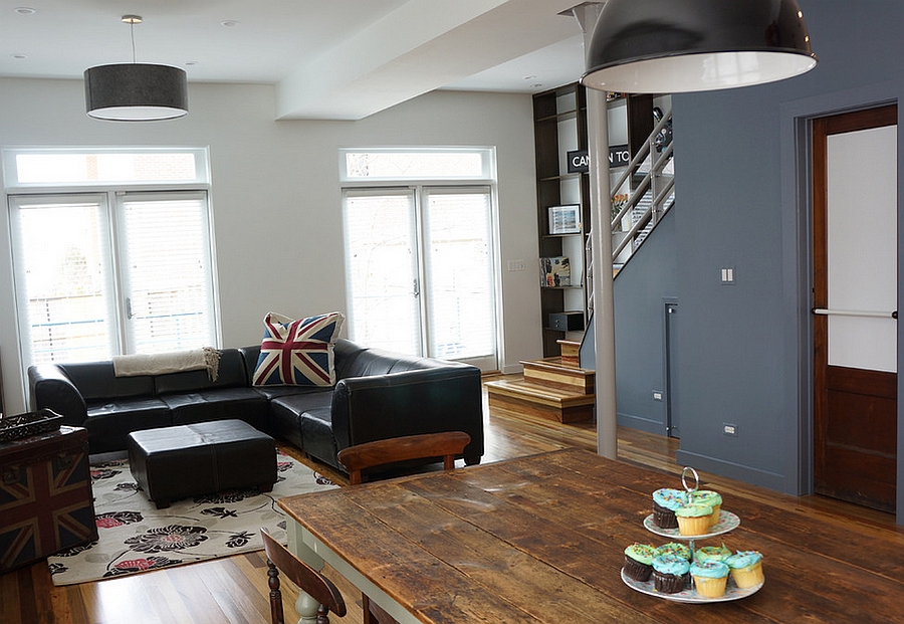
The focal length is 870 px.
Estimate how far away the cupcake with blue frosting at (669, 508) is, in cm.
195.0
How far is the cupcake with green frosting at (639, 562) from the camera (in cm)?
179.2
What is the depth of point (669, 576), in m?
1.73
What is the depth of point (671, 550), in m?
1.81
